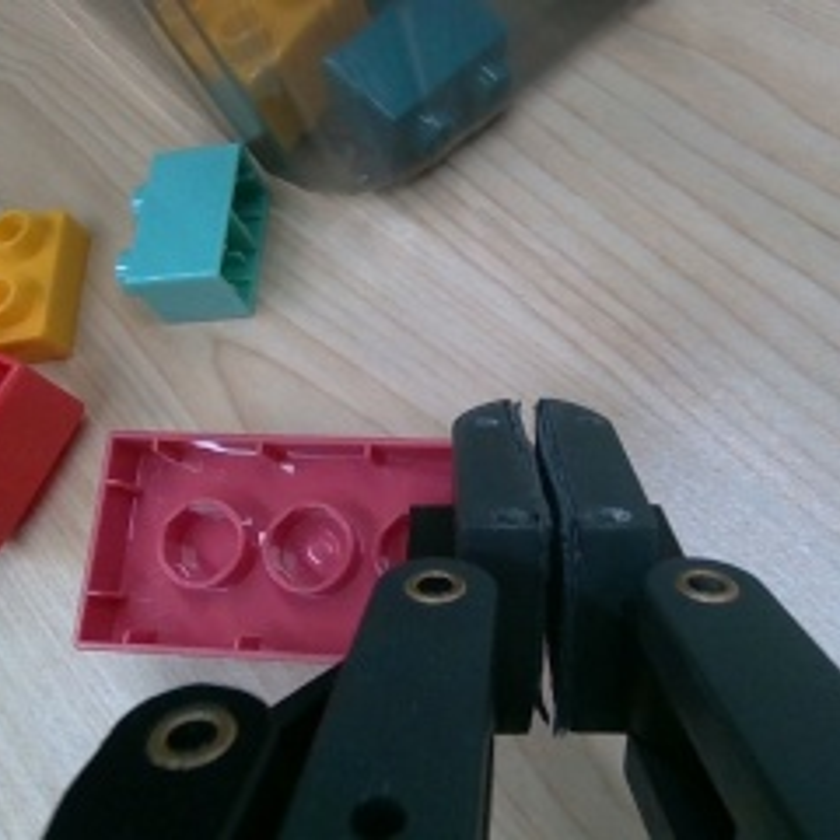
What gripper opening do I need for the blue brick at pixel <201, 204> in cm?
2.3 cm

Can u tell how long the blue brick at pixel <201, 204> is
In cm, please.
3.4 cm

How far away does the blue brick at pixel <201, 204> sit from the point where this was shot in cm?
14.5 cm

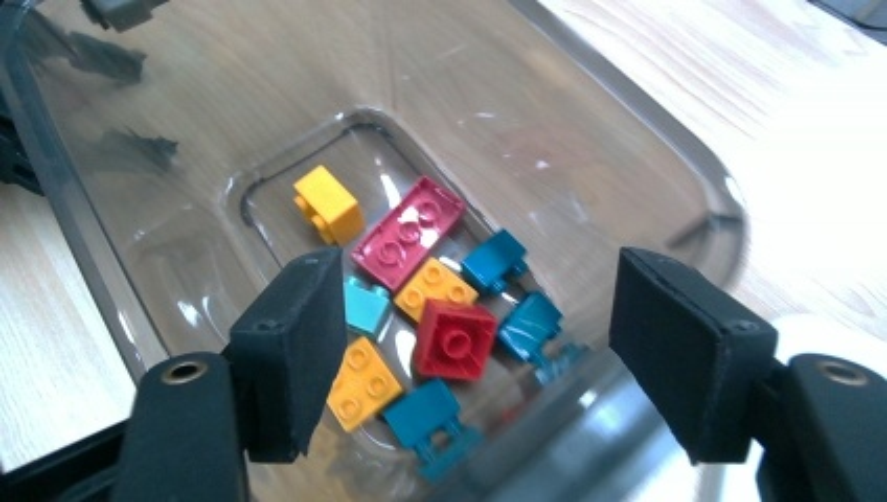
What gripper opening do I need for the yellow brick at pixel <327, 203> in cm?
2.4 cm

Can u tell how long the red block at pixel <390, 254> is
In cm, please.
6.2 cm

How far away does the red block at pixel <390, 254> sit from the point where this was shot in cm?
24.4 cm

